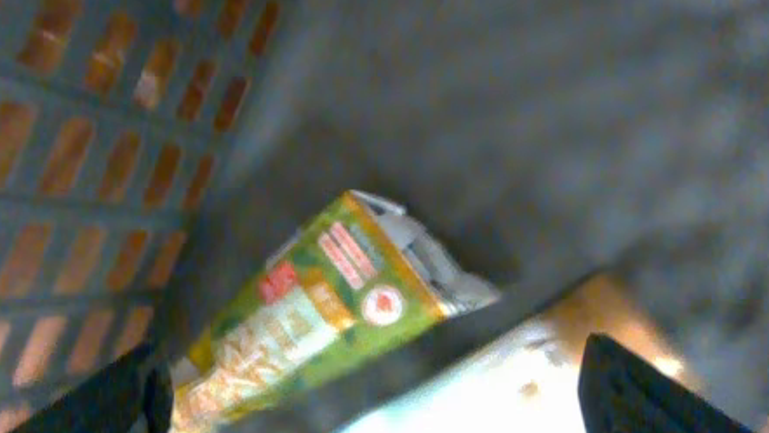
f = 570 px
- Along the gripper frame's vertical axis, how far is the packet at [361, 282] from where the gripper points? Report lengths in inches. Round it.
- It's 2 in down.
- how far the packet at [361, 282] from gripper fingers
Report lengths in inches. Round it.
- 4 in, roughly.
